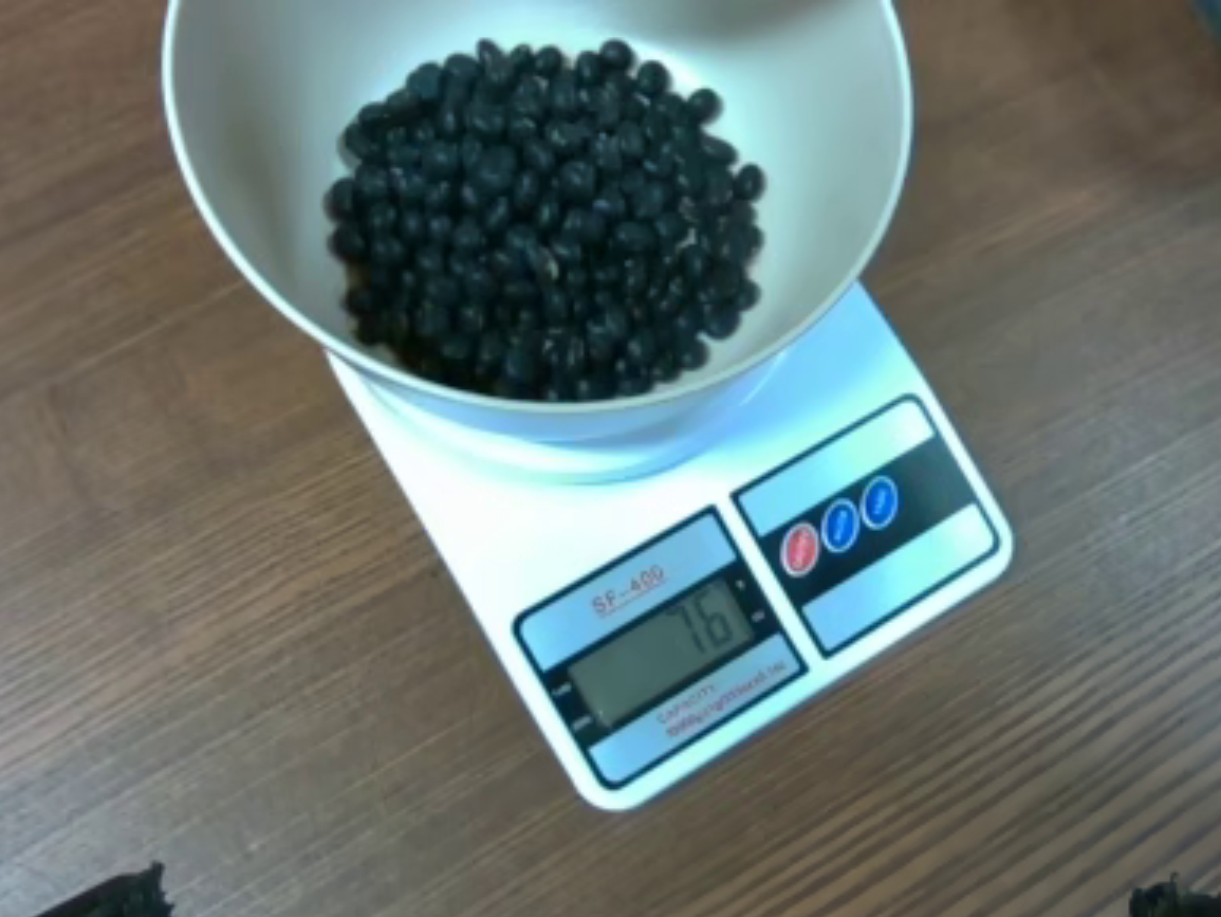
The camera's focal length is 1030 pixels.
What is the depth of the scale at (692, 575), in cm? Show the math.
Real size ≈ 14.9 cm
Edge pixels: (468, 593), (900, 345)
Size in pixels = √((900 - 468)² + (593 - 345)²) = 498 px
Distance from the camera = focal length · real size / size in pixels = 1030 · 14.9 / 498 = 30.8 cm
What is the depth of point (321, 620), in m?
0.299
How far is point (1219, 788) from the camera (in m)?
0.325
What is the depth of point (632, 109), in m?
0.298
